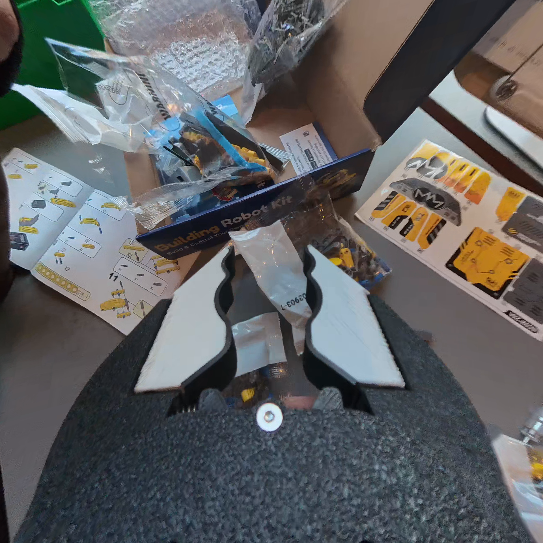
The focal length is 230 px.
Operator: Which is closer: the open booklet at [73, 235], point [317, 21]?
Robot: Point [317, 21]
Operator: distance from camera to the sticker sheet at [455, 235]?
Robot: 228 millimetres
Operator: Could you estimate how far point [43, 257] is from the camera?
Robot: 278 millimetres
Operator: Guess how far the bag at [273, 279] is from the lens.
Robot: 198 millimetres
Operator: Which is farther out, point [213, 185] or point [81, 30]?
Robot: Point [81, 30]
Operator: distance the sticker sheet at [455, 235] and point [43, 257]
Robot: 466 millimetres
